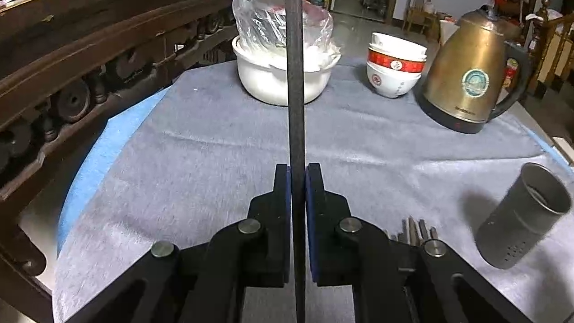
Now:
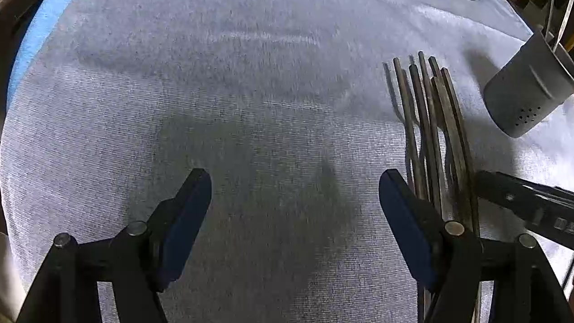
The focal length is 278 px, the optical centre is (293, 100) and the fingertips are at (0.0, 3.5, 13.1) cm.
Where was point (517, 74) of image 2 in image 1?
[503, 218]
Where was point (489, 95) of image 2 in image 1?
[482, 235]
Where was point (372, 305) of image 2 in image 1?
out of view
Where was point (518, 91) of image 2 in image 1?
[504, 232]
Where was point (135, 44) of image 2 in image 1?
[169, 218]
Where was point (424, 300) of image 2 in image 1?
out of view
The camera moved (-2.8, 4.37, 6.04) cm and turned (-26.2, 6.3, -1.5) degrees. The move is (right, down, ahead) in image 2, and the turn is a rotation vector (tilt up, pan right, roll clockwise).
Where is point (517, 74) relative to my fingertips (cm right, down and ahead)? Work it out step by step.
In image 1: (503, 218)
Lens distortion: too large to triangulate
Estimated depth ≈ 20.5 cm
Right of the camera ≈ 22.0 cm
Down from the camera ≈ -2.5 cm
Offset = (right, down, depth) - fingertips = (22.0, -2.5, 20.5) - (0.0, 3.5, 13.1) = (22.0, -6.0, 7.4) cm
Would closing now pinch that exact spot? no
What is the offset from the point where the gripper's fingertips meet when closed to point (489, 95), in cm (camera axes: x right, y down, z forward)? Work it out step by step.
In image 1: (482, 235)
Lens distortion: large, but it has little effect on this depth
Corrected for the turn = (482, 235) rotated by (26.2, -6.3, 1.5) degrees = (423, 99)
Shift in x = 423 - 489 = -66 px
Pixels from centre = 423 - 293 = 130 px
Depth = (focal length · move right - pixels from centre · move ahead) / shift = (278 · (-2.8) - 130 · 6.04) / (-66) = (-778.4 - 785.2) / (-66) = -1563.6 / (-66) = 23.7 cm
Right of the camera ≈ 20.5 cm
Down from the camera ≈ -0.5 cm
Offset = (right, down, depth) - fingertips = (20.5, -0.5, 23.7) - (0.0, 3.5, 13.1) = (20.5, -4.0, 10.6) cm
Would closing now pinch that exact spot? no
